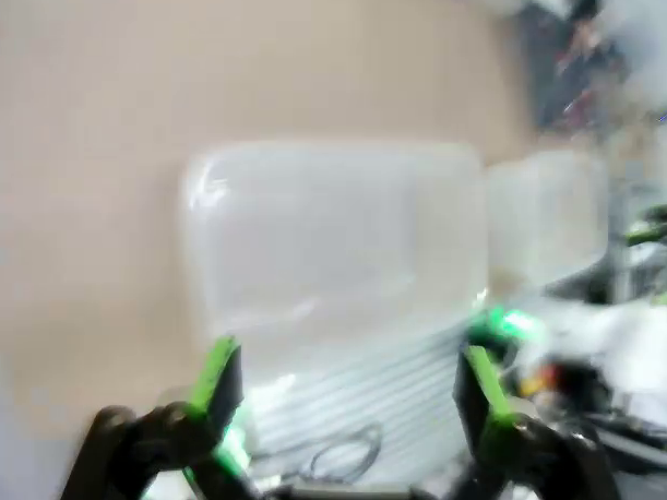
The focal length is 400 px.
[request] distance camera the point at (449, 46)
1. 18.4 cm 2. 31.9 cm 3. 55.3 cm
[reply] 3.
[request] Report the depth value at the point at (349, 22).
1. 45.6 cm 2. 70.7 cm 3. 29.5 cm
[reply] 1.
[request] In this photo, does the point at (24, 71) lie less than 20 cm from the point the shot was taken from?
1. No 2. Yes
[reply] 1.
[request] The point at (289, 249) — depth?
1. 43.7 cm 2. 77.7 cm 3. 24.5 cm
[reply] 1.
